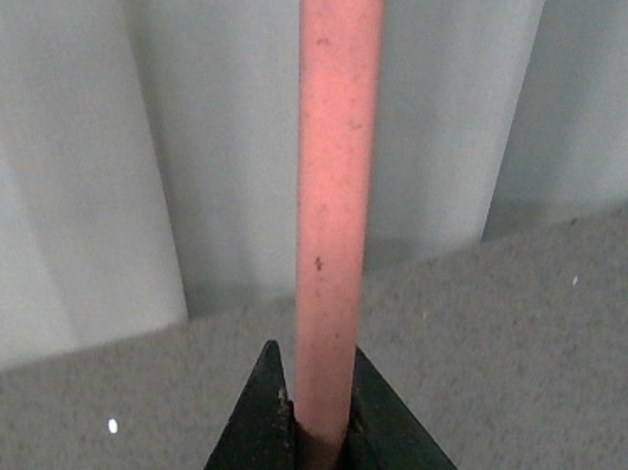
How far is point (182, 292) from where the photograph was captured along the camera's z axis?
427 millimetres

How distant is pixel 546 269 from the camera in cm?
46.7

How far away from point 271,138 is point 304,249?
0.985ft

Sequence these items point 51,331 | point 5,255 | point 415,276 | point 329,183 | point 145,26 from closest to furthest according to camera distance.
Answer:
point 329,183
point 145,26
point 5,255
point 51,331
point 415,276

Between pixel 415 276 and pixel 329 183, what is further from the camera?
pixel 415 276

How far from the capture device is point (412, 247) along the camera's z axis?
0.507 metres

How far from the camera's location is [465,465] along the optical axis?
368mm

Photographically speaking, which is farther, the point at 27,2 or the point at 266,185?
the point at 266,185

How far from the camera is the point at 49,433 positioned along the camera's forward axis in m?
0.368

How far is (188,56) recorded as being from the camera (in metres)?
0.332

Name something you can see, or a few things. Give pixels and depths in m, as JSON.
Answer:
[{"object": "pink chopstick", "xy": [341, 104], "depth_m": 0.066}]

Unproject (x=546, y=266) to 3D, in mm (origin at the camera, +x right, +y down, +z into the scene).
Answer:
(154, 20, 469)

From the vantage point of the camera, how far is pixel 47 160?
11.83 inches

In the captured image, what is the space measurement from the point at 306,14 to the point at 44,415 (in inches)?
14.61

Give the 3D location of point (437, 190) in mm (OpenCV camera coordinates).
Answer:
(83, -31, 467)

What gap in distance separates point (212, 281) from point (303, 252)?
385mm

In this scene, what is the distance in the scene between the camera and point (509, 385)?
40.4 centimetres

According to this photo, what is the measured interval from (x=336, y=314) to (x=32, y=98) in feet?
0.810
